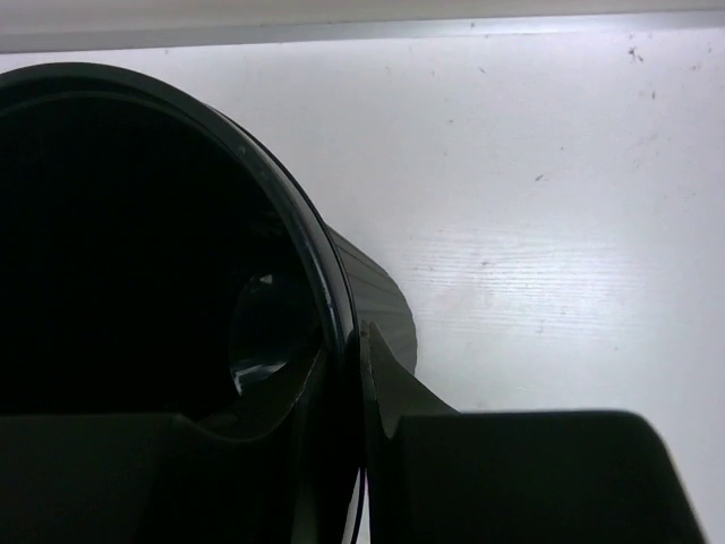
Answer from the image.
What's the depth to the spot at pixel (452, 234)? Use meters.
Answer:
0.403 m
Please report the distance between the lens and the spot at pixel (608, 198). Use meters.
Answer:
0.382 m
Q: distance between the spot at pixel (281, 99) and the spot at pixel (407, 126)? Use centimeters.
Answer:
13.5 cm
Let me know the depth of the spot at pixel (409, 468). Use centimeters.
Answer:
3.3 cm
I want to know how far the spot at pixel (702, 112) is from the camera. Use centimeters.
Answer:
37.7 cm
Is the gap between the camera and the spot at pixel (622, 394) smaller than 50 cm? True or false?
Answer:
True
